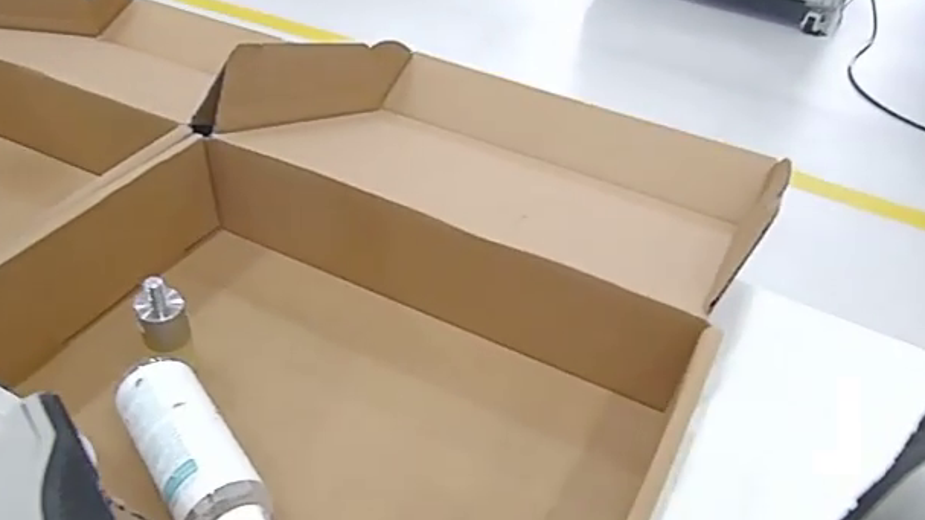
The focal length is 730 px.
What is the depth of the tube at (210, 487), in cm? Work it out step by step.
Physical span ≈ 3.9 cm
Opposite edges: (168, 512), (250, 465)
Span in pixels = √((250 − 168)² + (512 − 465)²) = 95 px
Depth = focal length × physical span ÷ span in pixels = 730 × 3.9 ÷ 95 = 30.0 cm
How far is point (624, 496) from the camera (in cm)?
36.0
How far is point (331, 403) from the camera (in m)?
0.39
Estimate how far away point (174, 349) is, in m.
0.40
